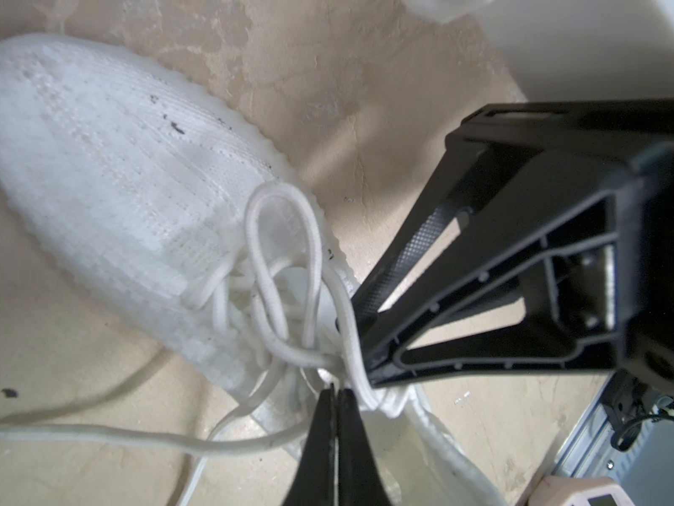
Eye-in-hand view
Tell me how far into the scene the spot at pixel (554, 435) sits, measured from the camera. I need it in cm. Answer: 27 cm
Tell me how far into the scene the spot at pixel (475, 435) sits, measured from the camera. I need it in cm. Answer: 23 cm
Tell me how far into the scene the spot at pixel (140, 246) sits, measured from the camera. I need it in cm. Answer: 10 cm
